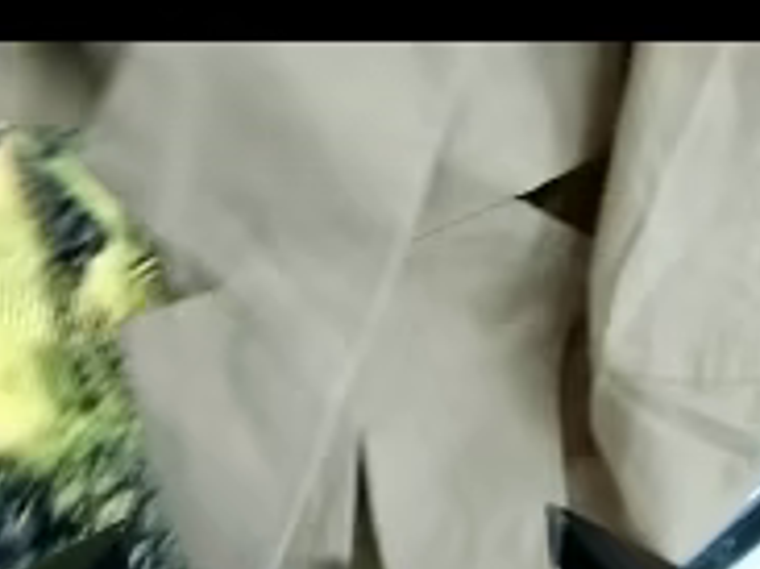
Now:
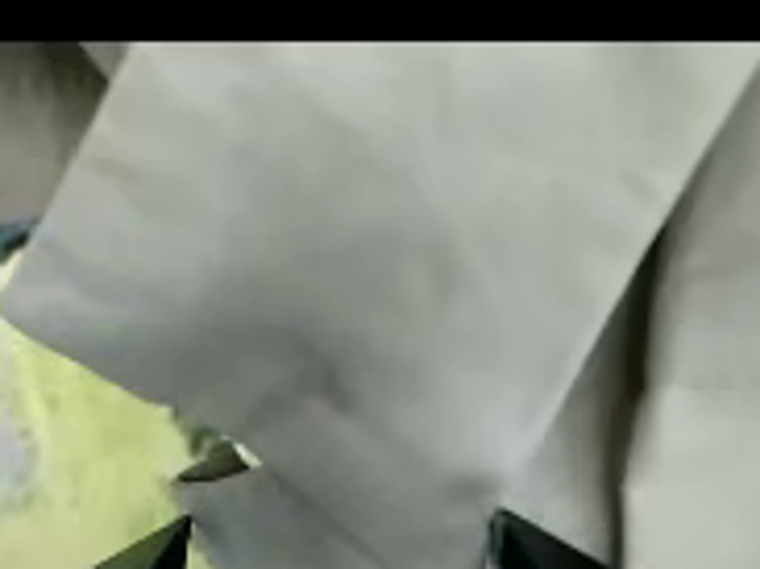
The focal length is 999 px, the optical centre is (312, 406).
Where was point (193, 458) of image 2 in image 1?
[64, 322]
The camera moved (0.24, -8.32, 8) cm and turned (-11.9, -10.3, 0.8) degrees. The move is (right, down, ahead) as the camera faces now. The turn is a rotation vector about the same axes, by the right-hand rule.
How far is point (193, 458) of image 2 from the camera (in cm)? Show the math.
Match in image 1: (64, 322)
Lens distortion: small
Without the rotation = (64, 322) rotated by (11.9, 10.3, -0.8) degrees = (240, 114)
Parallax in y = 114 - 458 = -344 px
Pixels from centre = 114 - 406 = -292 px
Depth = (focal length * move down - pixels from centre * move ahead) / parallax = (999 * (-8.32) - (-292) * 8) / (-344) = (-8311.68 - (-2336)) / (-344) = -5975.68 / (-344) = 17.4 cm
